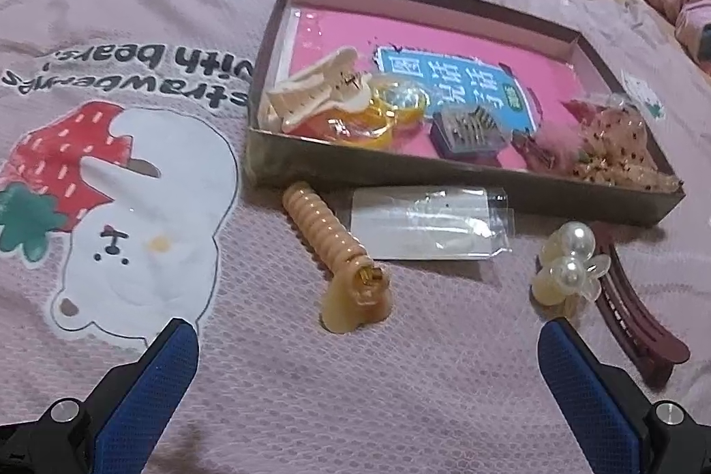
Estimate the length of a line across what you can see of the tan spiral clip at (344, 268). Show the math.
Real size ~ 6.5 cm
Edge pixels: (320, 197), (363, 325)
Apparent size = sqrt((363 - 320)**2 + (325 - 197)**2) = 135 px
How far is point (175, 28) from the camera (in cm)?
28.3
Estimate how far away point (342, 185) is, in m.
0.220
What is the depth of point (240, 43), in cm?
28.8
